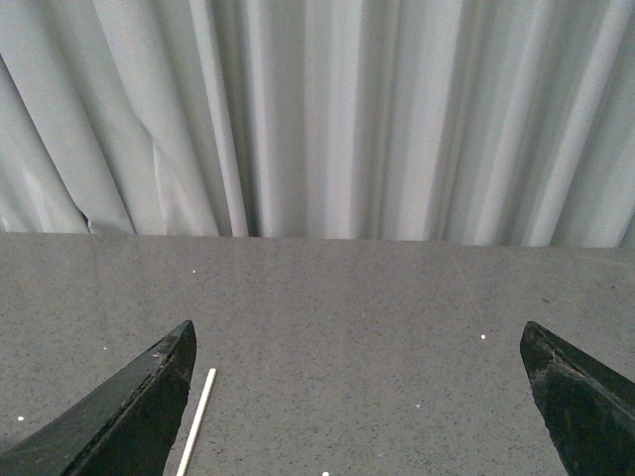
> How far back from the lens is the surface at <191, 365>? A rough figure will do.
About 10 centimetres
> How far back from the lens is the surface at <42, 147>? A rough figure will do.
About 63 centimetres
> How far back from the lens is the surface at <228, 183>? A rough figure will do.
About 66 centimetres
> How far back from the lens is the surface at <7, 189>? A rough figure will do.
About 69 centimetres
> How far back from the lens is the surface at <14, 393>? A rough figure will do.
About 42 centimetres
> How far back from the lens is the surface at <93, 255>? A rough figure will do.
About 65 centimetres
